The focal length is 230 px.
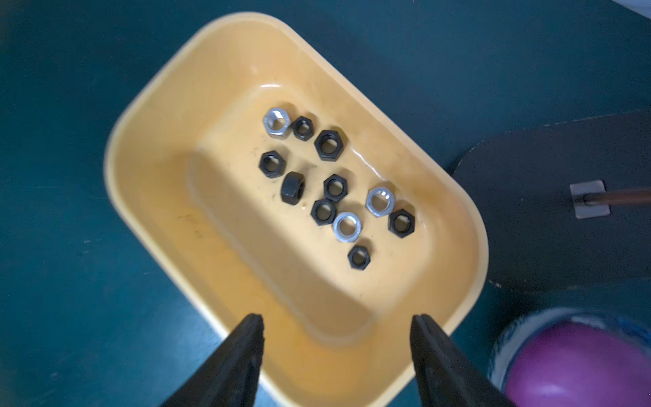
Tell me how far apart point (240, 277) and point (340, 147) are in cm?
13.1

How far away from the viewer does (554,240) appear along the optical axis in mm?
177

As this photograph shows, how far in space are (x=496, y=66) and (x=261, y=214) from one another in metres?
0.254

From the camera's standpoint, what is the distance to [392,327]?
17.7 centimetres

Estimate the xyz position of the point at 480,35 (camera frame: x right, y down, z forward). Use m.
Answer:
(0.143, -0.147, 0.218)

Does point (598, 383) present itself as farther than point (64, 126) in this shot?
No

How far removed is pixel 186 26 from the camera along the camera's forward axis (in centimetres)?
24.1

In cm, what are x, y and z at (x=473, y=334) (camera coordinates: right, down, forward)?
(12.0, 10.6, 19.2)

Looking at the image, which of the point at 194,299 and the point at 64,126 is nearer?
the point at 194,299

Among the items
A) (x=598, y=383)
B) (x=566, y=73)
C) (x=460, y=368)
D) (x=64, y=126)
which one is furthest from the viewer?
(x=64, y=126)

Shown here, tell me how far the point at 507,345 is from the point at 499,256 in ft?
0.186

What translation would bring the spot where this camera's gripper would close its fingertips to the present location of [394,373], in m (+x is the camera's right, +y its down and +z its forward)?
(0.038, 0.046, 0.041)

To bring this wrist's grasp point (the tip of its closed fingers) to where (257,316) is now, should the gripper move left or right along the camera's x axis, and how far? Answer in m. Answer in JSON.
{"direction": "left", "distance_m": 0.030}

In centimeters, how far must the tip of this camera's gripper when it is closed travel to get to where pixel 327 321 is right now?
11.1

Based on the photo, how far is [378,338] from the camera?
0.579 feet

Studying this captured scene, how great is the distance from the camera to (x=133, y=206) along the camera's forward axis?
15.5cm

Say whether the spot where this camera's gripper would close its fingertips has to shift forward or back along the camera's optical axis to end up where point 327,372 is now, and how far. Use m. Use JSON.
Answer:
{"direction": "forward", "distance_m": 0.066}

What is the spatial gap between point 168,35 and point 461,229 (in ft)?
1.080

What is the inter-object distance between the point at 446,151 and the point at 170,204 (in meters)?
0.239

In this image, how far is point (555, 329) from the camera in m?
0.142

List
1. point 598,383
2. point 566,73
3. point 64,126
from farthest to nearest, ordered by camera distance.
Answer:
point 64,126 → point 566,73 → point 598,383

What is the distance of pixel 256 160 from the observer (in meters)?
0.215

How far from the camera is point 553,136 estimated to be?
18.5 cm

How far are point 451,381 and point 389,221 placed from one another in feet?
0.432

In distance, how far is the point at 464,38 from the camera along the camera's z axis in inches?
8.64

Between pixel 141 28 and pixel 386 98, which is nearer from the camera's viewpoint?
pixel 386 98

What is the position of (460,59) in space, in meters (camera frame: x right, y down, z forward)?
(0.123, -0.125, 0.218)
